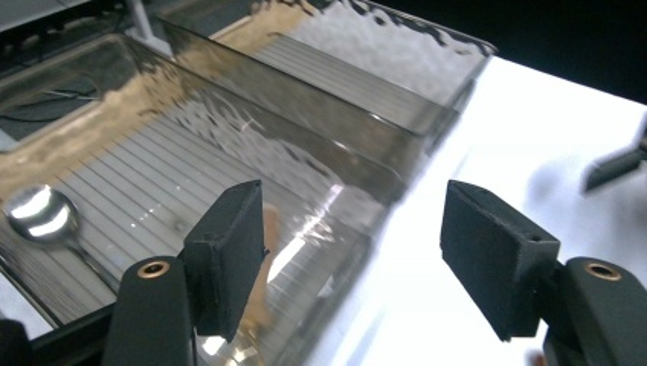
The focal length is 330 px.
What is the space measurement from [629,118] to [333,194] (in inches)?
13.64

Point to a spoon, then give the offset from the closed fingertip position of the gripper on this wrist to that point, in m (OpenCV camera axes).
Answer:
(43, 212), offset (-0.207, 0.014, 0.119)

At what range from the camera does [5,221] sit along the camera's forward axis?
233 mm

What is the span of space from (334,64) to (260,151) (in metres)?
0.18

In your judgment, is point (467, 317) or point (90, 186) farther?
point (90, 186)

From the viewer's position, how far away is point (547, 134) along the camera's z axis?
1.077ft

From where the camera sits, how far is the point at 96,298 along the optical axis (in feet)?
0.68

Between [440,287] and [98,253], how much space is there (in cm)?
23.7

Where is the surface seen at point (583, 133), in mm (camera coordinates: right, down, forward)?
(264, -50, 333)

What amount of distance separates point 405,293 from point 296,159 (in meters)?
0.12

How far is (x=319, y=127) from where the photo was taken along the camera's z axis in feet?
0.83

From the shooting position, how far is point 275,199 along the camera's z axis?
26.3cm

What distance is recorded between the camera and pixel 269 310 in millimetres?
210

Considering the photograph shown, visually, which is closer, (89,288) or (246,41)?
(89,288)

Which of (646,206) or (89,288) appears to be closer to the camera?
(89,288)

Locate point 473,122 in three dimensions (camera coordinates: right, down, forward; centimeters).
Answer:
(15.2, -6.1, 33.4)

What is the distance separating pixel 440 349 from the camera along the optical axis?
0.667 ft

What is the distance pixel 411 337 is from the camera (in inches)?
8.12
